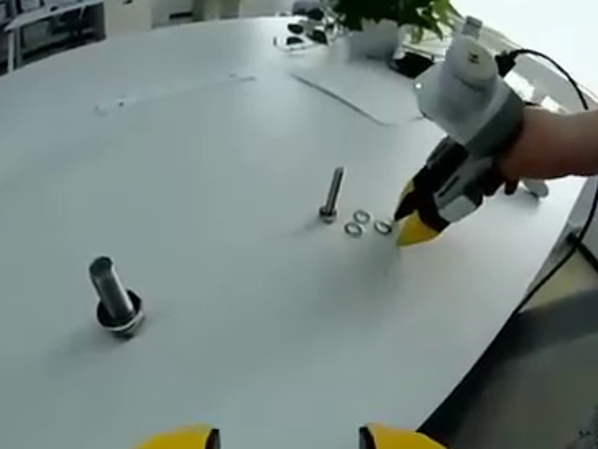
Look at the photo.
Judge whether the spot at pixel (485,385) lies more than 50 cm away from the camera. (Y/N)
N
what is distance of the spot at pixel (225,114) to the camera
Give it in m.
0.501
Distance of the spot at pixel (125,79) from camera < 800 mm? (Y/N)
Y
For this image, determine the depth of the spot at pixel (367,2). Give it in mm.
766
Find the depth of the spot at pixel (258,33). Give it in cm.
94.2
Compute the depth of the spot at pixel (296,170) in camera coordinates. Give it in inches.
16.4
